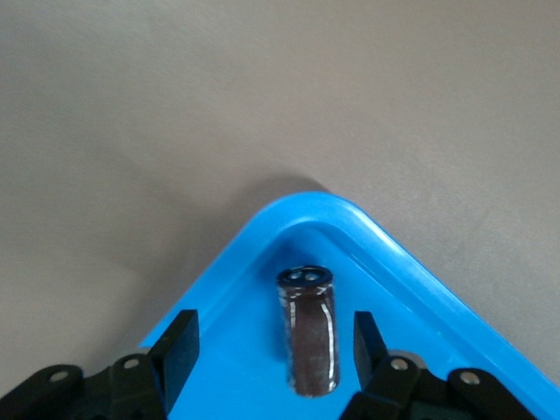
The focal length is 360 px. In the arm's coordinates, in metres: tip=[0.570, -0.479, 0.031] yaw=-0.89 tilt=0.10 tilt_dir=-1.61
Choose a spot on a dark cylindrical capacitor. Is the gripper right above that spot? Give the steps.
Dark cylindrical capacitor: at (309, 337)
Spot straight below the gripper: (274, 305)
Gap right in the picture ≈ 0.017 m
Gap up in the picture ≈ -0.003 m
Picture right, in the arm's axes = (cos(yaw), sin(yaw)) = (cos(-0.89), sin(-0.89)) = (0.629, -0.777)
Picture up, in the arm's axes = (-sin(yaw), cos(yaw)) = (0.777, 0.629)
Move = gap right × picture right + gap up × picture up = 0.017 × (0.629, -0.777) + (-0.003) × (0.777, 0.629) = (0.008, -0.015) m
Target = tip + move = (0.570, -0.479) + (0.008, -0.015) = (0.578, -0.494) m
Distance to move = √(0.008² + (-0.015)²) = 0.017 m
Lined up (within 0.02 m)? 0.017 < 0.02, so yes
